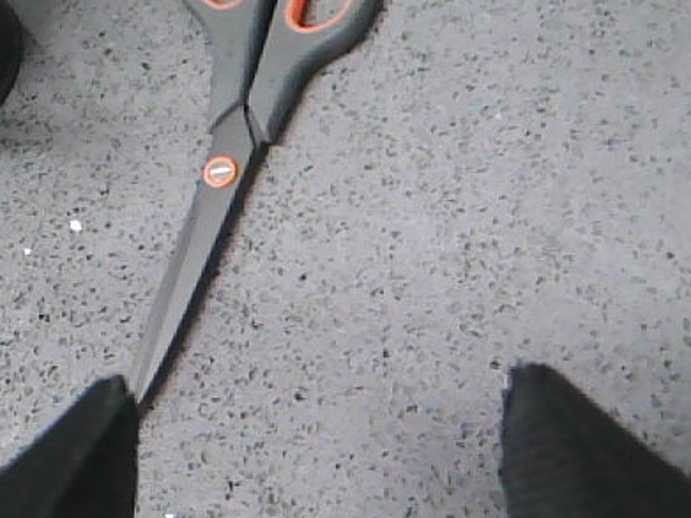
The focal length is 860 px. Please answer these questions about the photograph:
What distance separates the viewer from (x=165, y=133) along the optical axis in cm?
29.2

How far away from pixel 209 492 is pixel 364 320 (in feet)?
0.210

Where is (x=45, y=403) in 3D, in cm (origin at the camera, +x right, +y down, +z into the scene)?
(-9.1, 4.4, 26.5)

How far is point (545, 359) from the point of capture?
0.781 ft

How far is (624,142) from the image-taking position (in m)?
0.255

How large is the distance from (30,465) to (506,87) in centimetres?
21.3

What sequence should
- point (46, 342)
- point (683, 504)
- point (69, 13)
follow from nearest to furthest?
point (683, 504) → point (46, 342) → point (69, 13)

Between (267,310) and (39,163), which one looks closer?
(267,310)

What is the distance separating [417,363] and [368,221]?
0.153 ft

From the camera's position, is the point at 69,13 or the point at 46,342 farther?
the point at 69,13

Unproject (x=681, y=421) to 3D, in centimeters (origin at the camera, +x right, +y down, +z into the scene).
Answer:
(8.5, 4.1, 22.5)

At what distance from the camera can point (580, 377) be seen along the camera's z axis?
9.24 inches

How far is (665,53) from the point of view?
263mm

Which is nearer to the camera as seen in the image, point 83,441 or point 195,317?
point 83,441

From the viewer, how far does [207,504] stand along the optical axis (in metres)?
0.244

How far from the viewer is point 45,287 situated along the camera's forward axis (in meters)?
0.280

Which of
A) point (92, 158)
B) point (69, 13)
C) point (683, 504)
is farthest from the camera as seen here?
point (69, 13)

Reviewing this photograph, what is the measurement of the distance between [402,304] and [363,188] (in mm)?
40

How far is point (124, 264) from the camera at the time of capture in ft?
0.908

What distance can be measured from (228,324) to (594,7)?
5.99 inches

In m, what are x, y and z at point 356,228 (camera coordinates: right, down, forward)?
(0.003, -0.009, 0.264)

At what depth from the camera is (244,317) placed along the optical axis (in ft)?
0.858

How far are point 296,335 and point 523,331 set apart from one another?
0.215 feet
